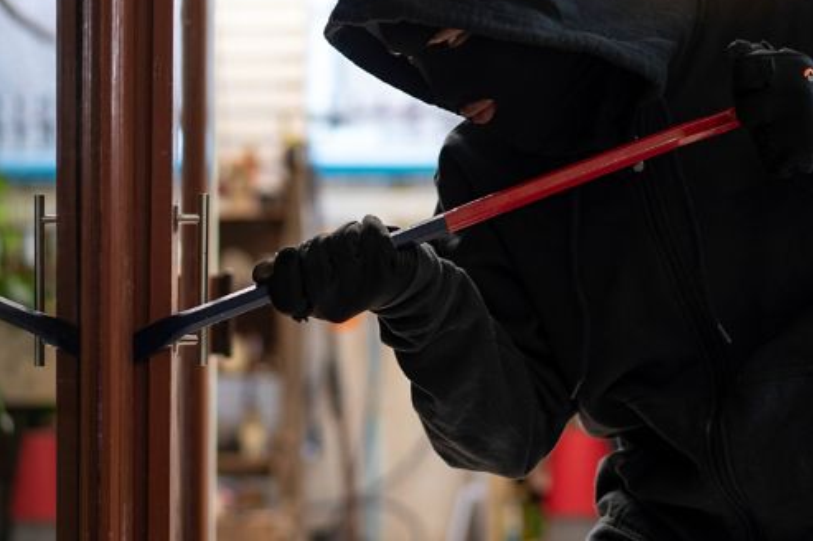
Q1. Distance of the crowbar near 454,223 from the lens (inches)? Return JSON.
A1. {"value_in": 75.4}

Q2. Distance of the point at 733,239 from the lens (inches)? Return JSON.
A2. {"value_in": 81.1}

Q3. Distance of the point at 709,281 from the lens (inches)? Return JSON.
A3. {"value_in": 80.9}

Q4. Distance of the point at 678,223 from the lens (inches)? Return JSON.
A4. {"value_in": 81.3}

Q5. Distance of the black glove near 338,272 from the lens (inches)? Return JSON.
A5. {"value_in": 72.2}

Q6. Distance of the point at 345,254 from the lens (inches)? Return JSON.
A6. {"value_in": 72.6}

